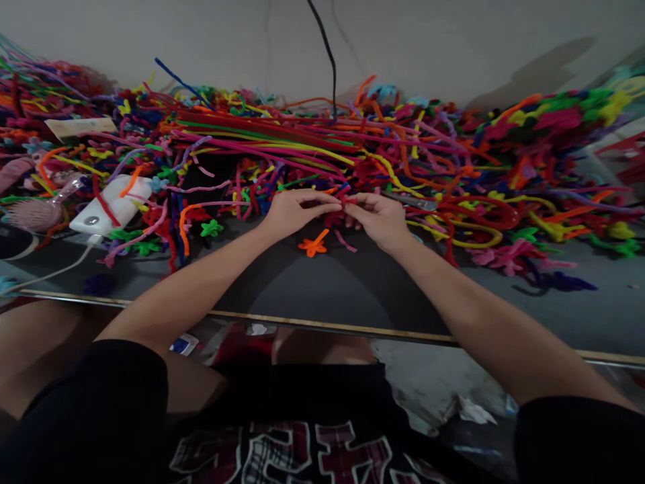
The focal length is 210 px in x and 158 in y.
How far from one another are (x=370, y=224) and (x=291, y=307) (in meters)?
0.187

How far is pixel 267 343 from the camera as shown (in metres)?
0.465

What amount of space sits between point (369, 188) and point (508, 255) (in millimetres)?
239

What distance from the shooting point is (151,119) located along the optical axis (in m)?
0.380

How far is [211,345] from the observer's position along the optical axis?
0.783m

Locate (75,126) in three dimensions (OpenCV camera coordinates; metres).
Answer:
(-0.446, -0.283, 0.297)

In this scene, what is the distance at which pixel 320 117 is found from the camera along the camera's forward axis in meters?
0.432

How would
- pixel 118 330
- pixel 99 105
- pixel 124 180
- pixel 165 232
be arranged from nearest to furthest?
pixel 118 330
pixel 165 232
pixel 124 180
pixel 99 105

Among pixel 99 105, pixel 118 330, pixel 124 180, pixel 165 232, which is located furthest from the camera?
pixel 99 105

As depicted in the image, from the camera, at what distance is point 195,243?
0.996 ft

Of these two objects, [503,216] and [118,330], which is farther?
[503,216]

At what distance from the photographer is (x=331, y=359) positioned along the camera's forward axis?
0.387 meters

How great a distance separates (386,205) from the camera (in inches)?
12.83

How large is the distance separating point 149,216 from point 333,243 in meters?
0.293

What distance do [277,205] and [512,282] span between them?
0.365 m

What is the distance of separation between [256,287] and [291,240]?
0.110m

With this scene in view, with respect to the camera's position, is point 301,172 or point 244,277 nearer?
point 244,277

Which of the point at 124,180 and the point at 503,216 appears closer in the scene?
the point at 124,180

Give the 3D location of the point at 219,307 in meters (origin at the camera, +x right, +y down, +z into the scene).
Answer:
(-0.138, 0.118, 0.262)

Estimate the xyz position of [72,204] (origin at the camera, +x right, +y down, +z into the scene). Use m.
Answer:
(-0.429, -0.088, 0.281)

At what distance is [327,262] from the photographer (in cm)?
33.0

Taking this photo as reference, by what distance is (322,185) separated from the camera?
1.252 ft

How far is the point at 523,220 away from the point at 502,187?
0.268 feet
